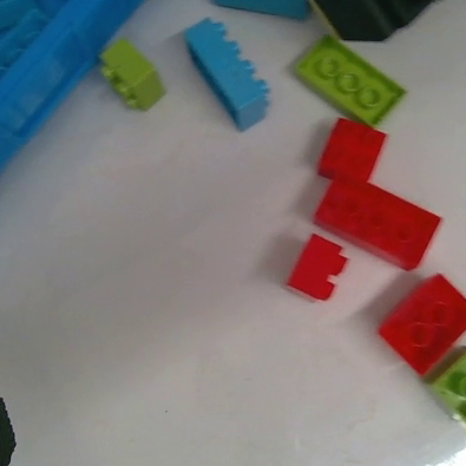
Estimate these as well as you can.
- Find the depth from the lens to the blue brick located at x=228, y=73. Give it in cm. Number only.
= 27
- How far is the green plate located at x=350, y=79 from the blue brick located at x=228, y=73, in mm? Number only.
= 79
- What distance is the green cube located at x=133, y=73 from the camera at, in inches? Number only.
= 11
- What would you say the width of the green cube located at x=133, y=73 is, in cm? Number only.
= 3
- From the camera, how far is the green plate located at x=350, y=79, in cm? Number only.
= 29
